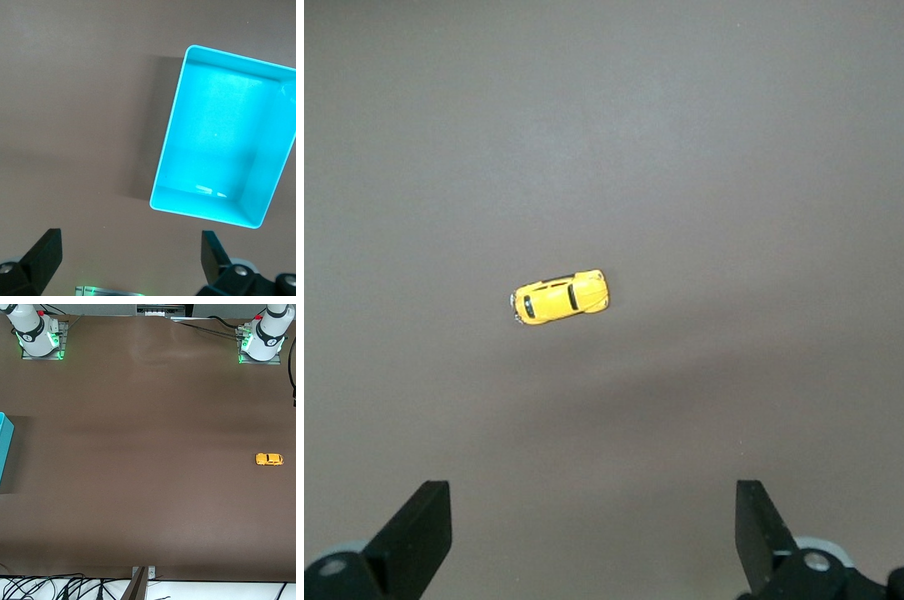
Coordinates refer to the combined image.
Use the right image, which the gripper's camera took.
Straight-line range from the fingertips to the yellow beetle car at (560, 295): 15.1 inches.
